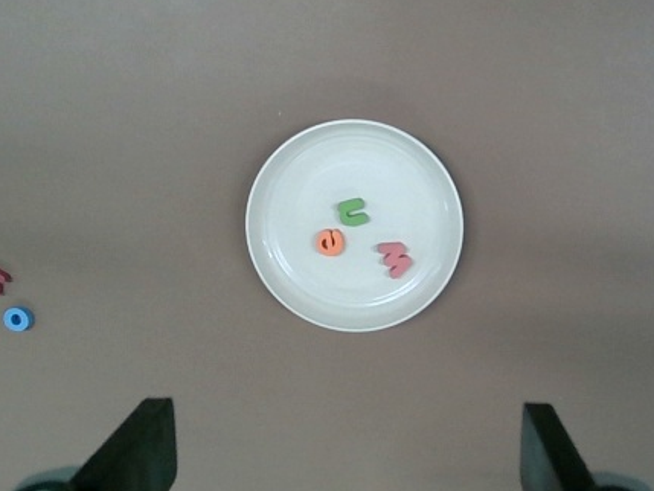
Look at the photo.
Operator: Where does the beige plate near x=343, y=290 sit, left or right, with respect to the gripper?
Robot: left
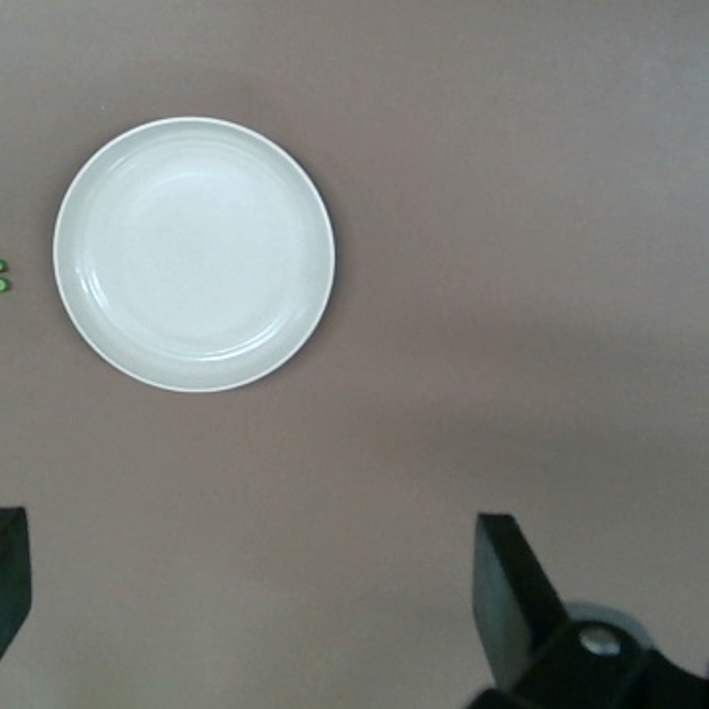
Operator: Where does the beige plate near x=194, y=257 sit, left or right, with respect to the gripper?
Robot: left
